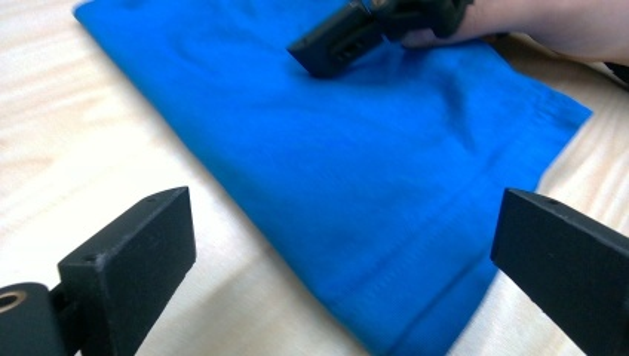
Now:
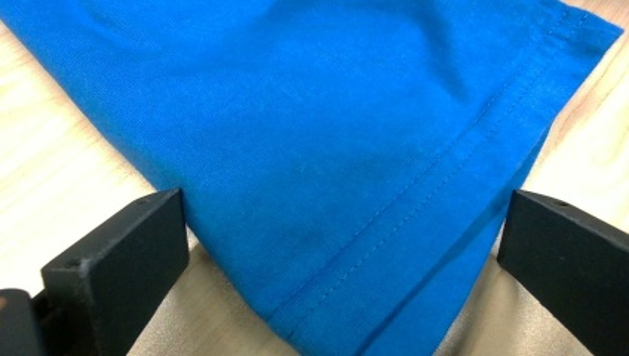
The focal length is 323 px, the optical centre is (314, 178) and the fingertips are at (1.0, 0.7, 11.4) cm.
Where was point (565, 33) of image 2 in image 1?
[551, 110]
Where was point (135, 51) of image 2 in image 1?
[217, 85]
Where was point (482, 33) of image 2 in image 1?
[489, 104]
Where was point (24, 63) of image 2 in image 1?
[114, 81]
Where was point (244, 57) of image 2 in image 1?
[301, 98]
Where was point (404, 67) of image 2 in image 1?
[426, 123]
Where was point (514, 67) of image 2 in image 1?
[513, 131]
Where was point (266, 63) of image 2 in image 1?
[319, 106]
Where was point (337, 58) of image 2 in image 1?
[378, 112]
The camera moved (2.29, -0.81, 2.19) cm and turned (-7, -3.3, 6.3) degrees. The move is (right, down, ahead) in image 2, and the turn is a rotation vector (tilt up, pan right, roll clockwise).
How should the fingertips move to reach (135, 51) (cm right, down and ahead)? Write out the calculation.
Match in image 1: (217, 85)
Lens distortion: small
With the camera's turn undone = (217, 85) rotated by (7, 3.3, -6.3) degrees = (221, 53)
Parallax in x = 221 - 135 = 86 px
Pixels from centre = 221 - 314 = -93 px
Depth = (focal length * move right - pixels from centre * move ahead) / parallax = (323 * 2.29 - (-93) * 2.19) / 86 = (739.67 - (-203.67)) / 86 = 943.34 / 86 = 11.0 cm
Right of the camera = (x - centre x) * depth / focal length = (135 - 314) * 11.0 / 323 = -6.1 cm
Down from the camera = (y - centre y) * depth / focal length = (51 - 178) * 11.0 / 323 = -4.3 cm
Offset = (right, down, depth) - fingertips = (-6.1, -4.3, 11.0) - (1.0, 0.7, 11.4) = (-7.1, -5.0, -0.4) cm
Would the fingertips close on that exact spot? no
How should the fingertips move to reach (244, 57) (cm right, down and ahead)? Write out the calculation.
Match in image 1: (301, 98)
Lens distortion: small
With the camera's turn undone = (301, 98) rotated by (7, 3.3, -6.3) degrees = (308, 56)
Parallax in x = 308 - 244 = 64 px
Pixels from centre = 308 - 314 = -6 px
Depth = (focal length * move right - pixels from centre * move ahead) / parallax = (323 * 2.29 - (-6) * 2.19) / 64 = (739.67 - (-13.14)) / 64 = 752.81 / 64 = 11.8 cm
Right of the camera = (x - centre x) * depth / focal length = (244 - 314) * 11.8 / 323 = -2.6 cm
Down from the camera = (y - centre y) * depth / focal length = (57 - 178) * 11.8 / 323 = -4.4 cm
Offset = (right, down, depth) - fingertips = (-2.6, -4.4, 11.8) - (1.0, 0.7, 11.4) = (-3.6, -5.1, 0.4) cm
Would the fingertips close on that exact spot? no
